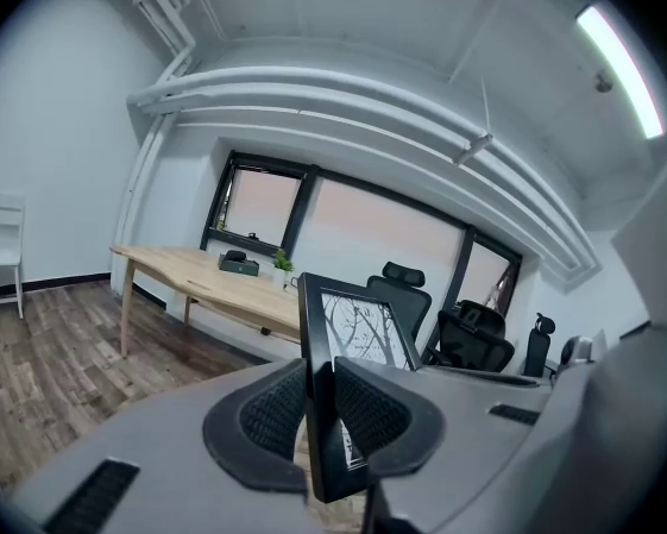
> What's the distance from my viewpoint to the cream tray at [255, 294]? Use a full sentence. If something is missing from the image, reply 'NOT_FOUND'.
NOT_FOUND
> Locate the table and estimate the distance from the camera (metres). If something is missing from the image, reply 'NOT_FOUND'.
[197, 283], 0.62 metres
